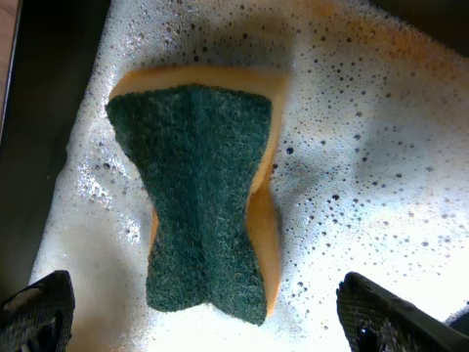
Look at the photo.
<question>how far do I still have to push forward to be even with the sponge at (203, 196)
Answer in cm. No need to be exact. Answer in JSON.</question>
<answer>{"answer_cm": 2}</answer>
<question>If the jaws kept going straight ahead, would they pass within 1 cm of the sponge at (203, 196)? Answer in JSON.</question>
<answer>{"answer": false}</answer>
